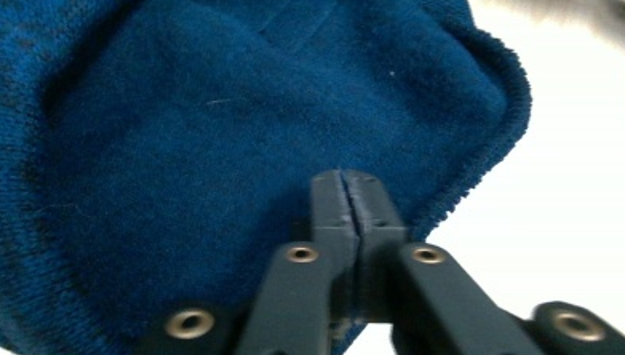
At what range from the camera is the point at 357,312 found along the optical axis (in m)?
0.074

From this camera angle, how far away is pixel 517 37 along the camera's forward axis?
19.2cm

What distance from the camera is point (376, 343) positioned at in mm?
97

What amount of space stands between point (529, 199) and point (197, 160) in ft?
0.436

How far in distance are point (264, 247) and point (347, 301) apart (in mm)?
28

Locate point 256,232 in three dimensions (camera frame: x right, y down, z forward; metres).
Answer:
(-0.015, 0.015, 0.092)

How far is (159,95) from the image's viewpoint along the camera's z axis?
10.5cm

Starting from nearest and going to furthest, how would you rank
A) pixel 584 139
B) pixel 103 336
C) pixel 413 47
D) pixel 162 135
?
1. pixel 103 336
2. pixel 162 135
3. pixel 413 47
4. pixel 584 139

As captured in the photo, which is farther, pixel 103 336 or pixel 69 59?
pixel 69 59

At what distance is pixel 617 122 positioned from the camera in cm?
18.2

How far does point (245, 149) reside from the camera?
0.332 ft

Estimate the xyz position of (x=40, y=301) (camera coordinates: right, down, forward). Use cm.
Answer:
(-5.9, 2.7, 7.4)

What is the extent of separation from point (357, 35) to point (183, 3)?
6.6cm

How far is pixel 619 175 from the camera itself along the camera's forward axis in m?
0.165

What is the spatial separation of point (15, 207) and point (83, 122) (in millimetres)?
29

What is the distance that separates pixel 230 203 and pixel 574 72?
0.673 ft

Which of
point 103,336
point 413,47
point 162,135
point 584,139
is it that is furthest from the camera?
point 584,139

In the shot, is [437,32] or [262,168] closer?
[262,168]

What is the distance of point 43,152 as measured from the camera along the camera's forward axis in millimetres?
92

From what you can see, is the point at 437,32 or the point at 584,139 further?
the point at 584,139

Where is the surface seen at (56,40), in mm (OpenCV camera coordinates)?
(-73, -39, 98)

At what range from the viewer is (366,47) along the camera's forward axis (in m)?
0.134
